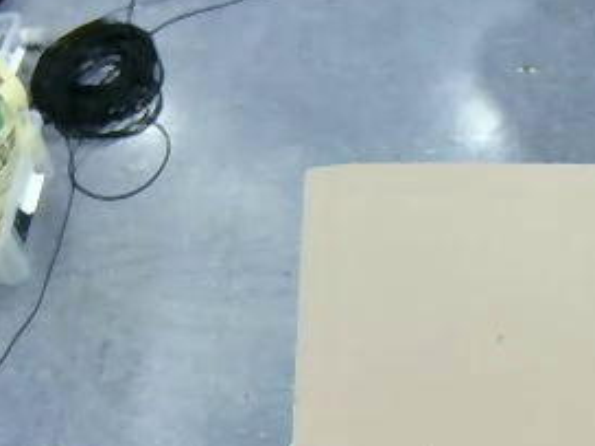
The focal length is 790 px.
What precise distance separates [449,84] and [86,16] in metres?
1.14

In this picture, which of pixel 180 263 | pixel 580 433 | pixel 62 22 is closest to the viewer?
pixel 580 433

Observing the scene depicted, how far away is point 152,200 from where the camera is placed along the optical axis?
74.20 inches

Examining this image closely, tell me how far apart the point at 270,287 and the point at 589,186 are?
118.3 centimetres

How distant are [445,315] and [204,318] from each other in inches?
47.69

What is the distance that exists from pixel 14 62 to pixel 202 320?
973 mm

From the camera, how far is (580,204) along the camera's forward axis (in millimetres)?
545

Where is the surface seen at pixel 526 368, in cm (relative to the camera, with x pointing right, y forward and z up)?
(14.4, 47.7, -9.0)

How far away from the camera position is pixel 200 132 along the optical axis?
78.34 inches

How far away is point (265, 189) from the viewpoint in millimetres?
1849

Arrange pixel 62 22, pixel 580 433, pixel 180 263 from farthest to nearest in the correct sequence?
pixel 62 22, pixel 180 263, pixel 580 433

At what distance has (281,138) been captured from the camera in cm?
193.4

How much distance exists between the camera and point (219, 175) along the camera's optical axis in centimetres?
189.3

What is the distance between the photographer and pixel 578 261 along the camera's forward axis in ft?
1.70

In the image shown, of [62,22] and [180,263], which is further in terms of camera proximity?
[62,22]

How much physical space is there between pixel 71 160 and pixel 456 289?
1664 mm

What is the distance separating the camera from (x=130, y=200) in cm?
190.0

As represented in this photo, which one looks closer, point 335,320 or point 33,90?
point 335,320

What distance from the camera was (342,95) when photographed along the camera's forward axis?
1987mm

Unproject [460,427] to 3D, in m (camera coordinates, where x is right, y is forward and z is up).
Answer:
(0.098, 0.461, -0.124)

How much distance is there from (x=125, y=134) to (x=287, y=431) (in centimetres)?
93.5

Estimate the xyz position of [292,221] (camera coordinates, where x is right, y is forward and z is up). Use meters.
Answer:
(-0.014, 1.784, 0.004)
